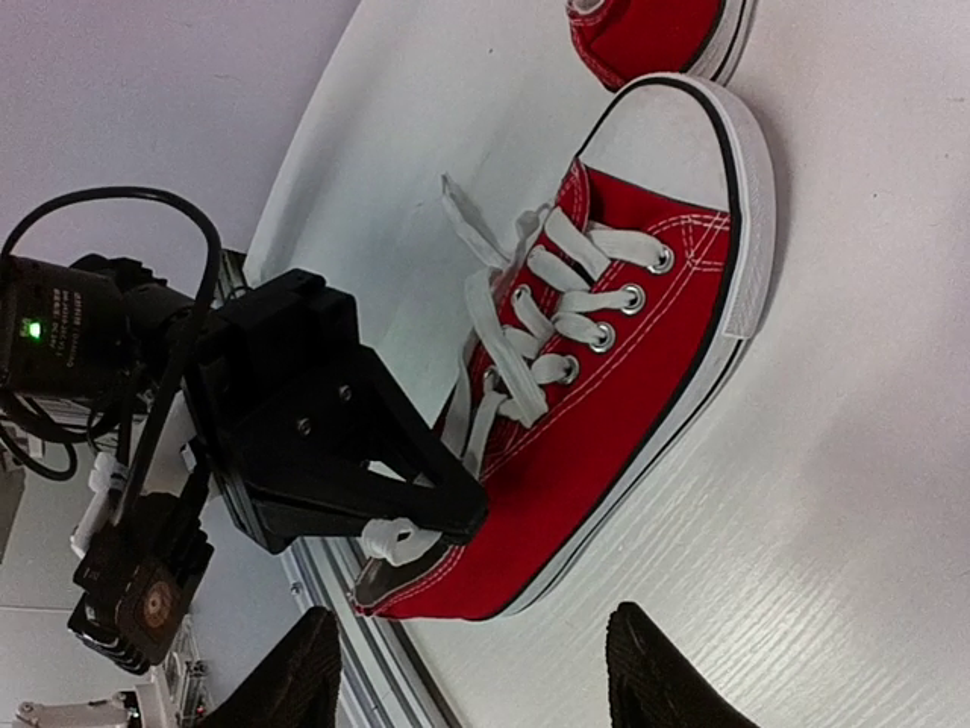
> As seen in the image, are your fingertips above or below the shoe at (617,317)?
Below.
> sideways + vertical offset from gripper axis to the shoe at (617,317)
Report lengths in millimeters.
44 mm to the right, 29 mm up.
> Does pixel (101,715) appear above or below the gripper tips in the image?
Below.
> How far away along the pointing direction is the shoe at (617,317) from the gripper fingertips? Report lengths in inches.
Roughly 3.6 in.
